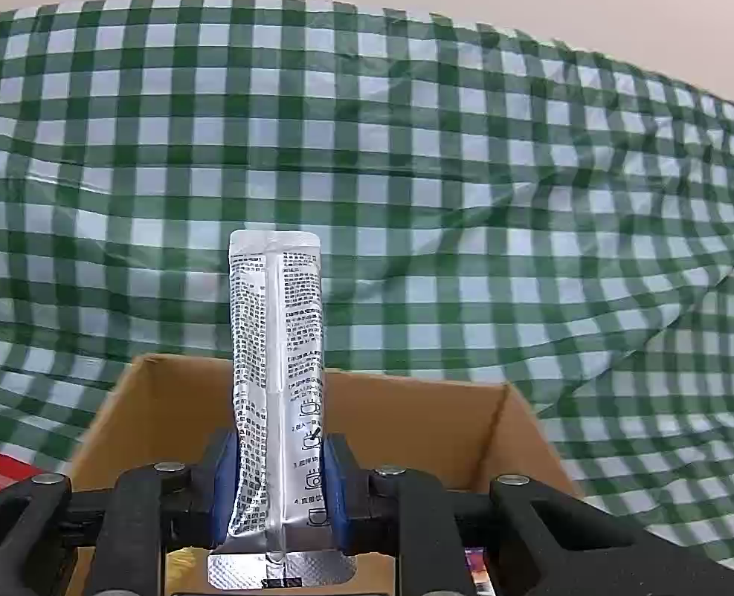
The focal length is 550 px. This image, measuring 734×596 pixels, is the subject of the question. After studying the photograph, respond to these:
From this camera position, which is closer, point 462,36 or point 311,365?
point 311,365

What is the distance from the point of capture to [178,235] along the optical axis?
57.1 cm

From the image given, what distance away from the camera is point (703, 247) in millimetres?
664

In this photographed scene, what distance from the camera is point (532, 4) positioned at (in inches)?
27.74

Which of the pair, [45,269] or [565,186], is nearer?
[45,269]

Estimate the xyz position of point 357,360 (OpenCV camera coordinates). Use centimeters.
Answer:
(-1.0, 6.6, 58.4)

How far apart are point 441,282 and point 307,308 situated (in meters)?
0.525

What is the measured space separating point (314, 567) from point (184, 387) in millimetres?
305

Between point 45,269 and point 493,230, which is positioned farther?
point 493,230

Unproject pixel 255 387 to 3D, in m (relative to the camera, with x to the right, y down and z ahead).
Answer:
(-0.023, 0.018, 0.111)

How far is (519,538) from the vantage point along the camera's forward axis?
0.244ft

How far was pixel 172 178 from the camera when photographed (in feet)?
1.881

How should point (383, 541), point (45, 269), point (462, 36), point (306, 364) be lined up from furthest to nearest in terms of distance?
1. point (462, 36)
2. point (45, 269)
3. point (306, 364)
4. point (383, 541)

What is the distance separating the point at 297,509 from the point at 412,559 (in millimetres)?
45

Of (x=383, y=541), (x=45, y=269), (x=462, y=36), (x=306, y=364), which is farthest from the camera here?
(x=462, y=36)

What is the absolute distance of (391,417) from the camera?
1.335ft

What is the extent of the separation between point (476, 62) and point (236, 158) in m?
0.316

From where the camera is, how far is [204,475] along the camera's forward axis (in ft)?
0.314

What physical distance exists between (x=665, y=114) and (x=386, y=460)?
62.9 cm

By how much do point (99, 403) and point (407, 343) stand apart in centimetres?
32.9

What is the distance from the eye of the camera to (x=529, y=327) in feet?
1.991

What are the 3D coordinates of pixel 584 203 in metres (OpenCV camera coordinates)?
(0.279, -0.119, 0.660)

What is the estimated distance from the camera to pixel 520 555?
0.072 m
